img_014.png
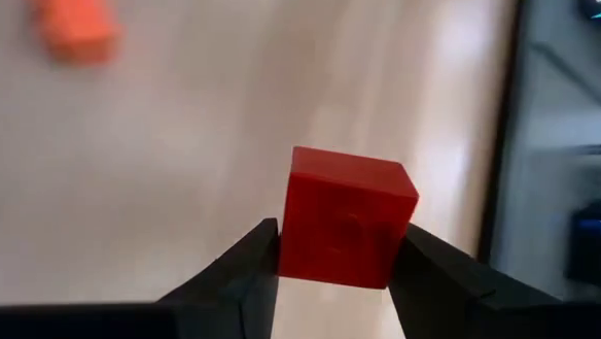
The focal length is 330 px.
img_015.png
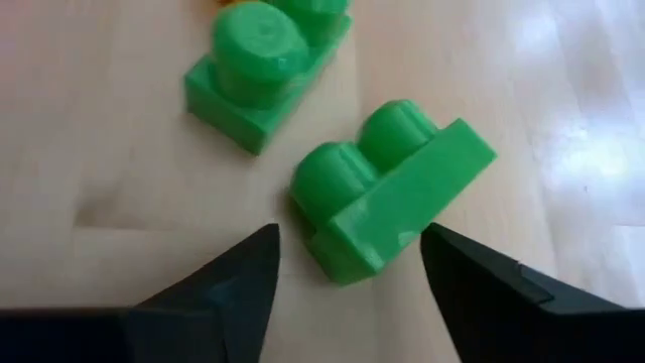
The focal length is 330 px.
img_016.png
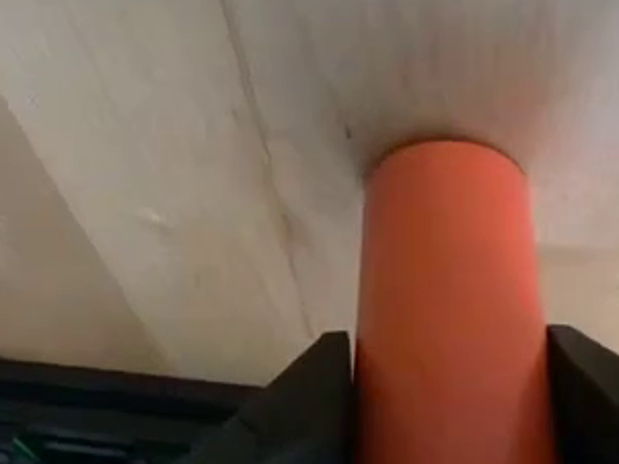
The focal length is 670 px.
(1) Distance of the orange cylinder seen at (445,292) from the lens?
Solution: 89 mm
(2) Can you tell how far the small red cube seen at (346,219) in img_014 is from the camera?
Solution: 85 mm
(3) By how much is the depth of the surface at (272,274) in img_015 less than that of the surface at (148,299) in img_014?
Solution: 74 mm
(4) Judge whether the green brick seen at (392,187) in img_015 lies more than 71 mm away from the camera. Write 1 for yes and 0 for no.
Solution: 1
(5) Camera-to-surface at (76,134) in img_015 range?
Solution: 102 mm
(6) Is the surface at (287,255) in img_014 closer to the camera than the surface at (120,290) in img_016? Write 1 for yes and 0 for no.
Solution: 1
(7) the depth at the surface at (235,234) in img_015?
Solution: 108 mm
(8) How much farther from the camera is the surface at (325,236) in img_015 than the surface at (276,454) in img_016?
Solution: 24 mm
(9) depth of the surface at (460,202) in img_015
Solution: 140 mm
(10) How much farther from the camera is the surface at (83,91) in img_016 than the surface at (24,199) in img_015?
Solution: 25 mm
